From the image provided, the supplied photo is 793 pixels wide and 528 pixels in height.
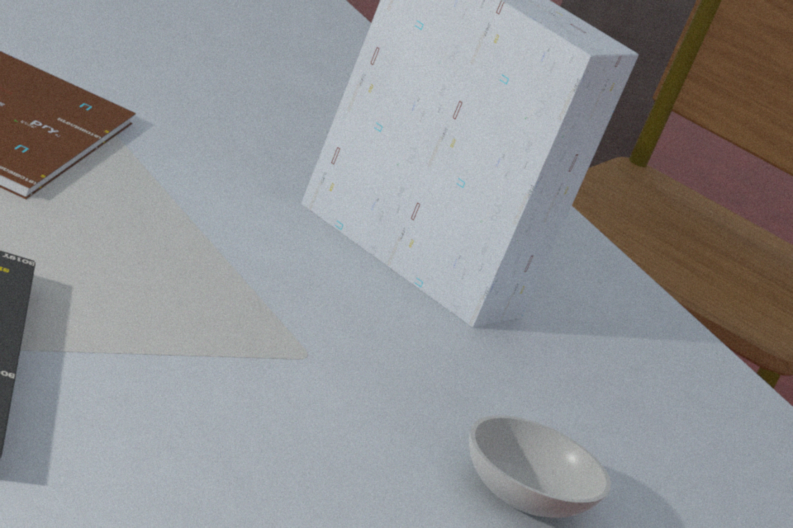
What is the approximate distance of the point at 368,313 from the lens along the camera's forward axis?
4.764 feet

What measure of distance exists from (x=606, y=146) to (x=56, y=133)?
2614mm

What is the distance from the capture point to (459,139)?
58.41 inches

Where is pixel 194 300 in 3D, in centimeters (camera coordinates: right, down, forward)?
(-12.7, 2.3, 137.1)

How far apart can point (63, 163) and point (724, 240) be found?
5.546 feet

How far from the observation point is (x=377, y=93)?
1523mm

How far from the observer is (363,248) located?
5.069 ft

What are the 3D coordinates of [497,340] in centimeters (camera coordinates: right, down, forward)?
(6.9, 5.2, 149.0)

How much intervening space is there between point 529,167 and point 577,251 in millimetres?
260

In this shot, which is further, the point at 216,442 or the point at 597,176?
the point at 597,176

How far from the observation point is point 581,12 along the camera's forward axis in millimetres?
3906

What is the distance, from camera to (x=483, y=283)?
148.3 centimetres

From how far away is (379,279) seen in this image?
1509 millimetres

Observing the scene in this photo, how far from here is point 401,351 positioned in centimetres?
141.7

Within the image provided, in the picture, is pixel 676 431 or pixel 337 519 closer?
pixel 337 519

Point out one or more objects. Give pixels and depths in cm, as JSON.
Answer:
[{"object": "bowl", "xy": [536, 467], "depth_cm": 132.5}]

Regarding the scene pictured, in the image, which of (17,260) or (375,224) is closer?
(17,260)

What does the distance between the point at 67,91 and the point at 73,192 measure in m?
0.154
